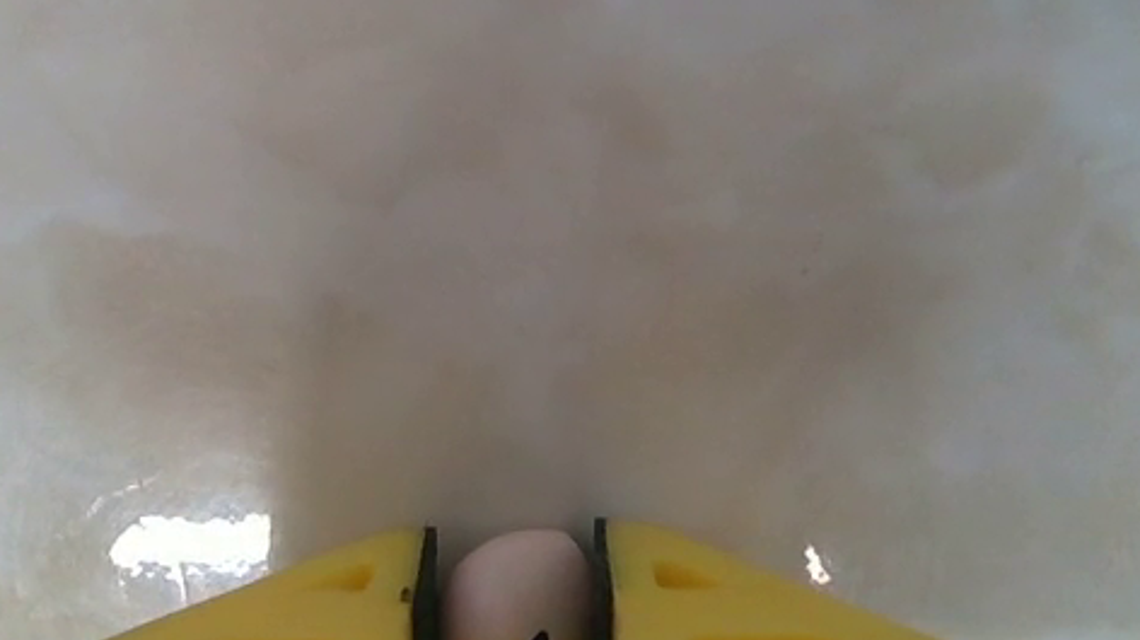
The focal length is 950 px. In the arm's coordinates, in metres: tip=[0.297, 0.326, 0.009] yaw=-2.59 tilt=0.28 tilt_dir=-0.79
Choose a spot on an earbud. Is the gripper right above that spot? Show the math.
Earbud: pixel (518, 607)
Spot straight below the gripper: (516, 576)
Error right in the image ≈ 0.001 m
Error up in the image ≈ 0.001 m
Image right, in the arm's axes = (cos(yaw), sin(yaw)) = (cos(-2.59), sin(-2.59)) = (-0.852, -0.524)
Image up, in the arm's axes = (-sin(yaw), cos(yaw)) = (0.524, -0.852)
Move = error right × image right + error up × image up = 0.001 × (-0.852, -0.524) + 0.001 × (0.524, -0.852) = (0.000, -0.001) m
Target = tip + move = (0.297, 0.326) + (0.000, -0.001) = (0.297, 0.325) m
Length of the move = √(0.000² + (-0.001)²) = 0.001 m
Lined up (within 0.02 m)? 0.001 < 0.02, so yes
